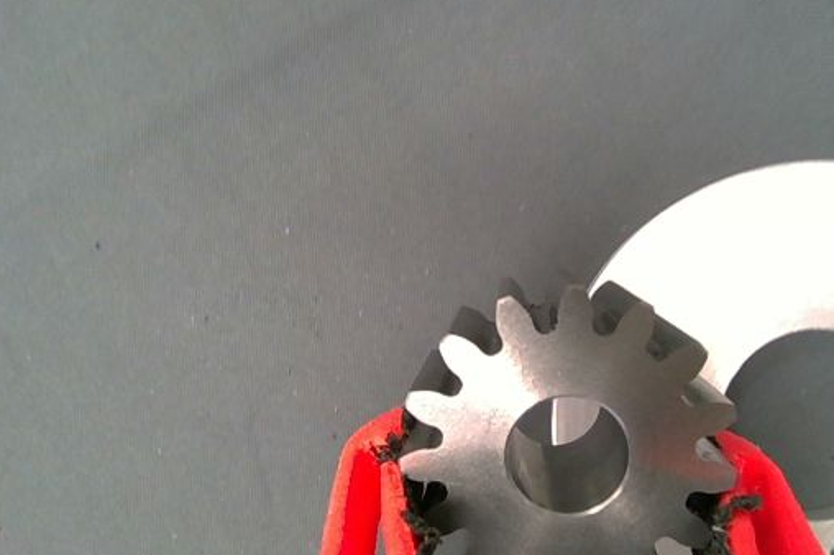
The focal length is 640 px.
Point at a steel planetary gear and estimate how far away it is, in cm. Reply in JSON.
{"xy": [580, 508], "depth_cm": 7.9}
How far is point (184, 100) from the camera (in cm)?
17.3
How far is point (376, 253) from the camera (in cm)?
17.3
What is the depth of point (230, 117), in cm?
17.3
